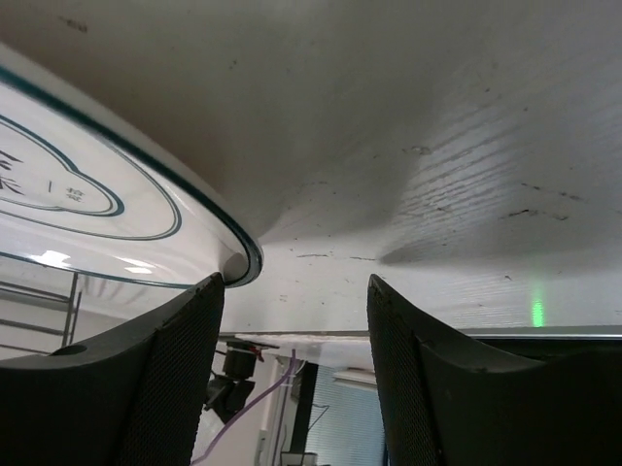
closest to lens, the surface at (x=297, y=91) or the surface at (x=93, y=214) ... surface at (x=297, y=91)
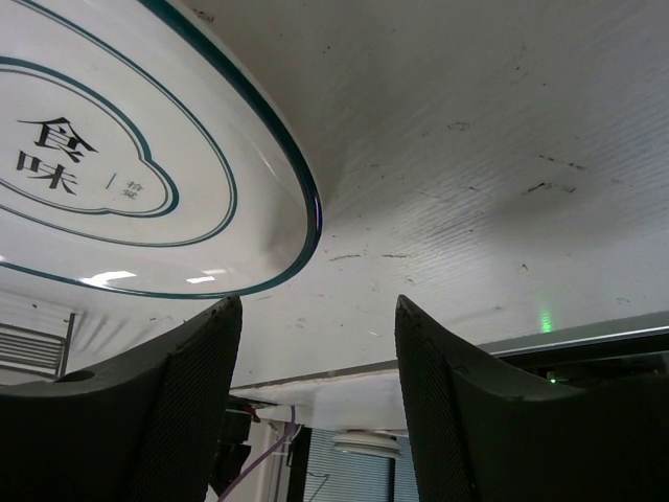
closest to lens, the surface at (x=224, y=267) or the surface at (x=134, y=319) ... surface at (x=224, y=267)
